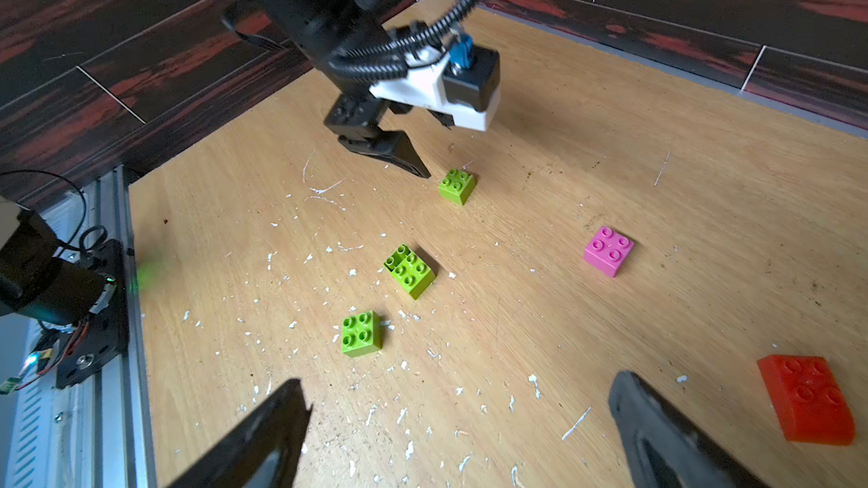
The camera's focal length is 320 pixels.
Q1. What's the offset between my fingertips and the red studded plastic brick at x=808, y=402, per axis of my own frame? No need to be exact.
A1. right 23 centimetres, down 11 centimetres, forward 7 centimetres

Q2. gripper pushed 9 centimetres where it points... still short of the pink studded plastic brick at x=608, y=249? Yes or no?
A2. yes

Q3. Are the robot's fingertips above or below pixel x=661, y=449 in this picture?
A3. above

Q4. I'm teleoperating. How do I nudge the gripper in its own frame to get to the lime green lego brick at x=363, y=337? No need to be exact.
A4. left 8 centimetres, down 15 centimetres, forward 16 centimetres

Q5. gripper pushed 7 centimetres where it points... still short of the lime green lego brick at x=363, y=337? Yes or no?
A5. yes

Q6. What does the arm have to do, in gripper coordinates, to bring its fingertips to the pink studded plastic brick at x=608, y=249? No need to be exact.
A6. right 14 centimetres, down 7 centimetres, forward 19 centimetres

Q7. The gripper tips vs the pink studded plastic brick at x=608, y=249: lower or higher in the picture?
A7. lower

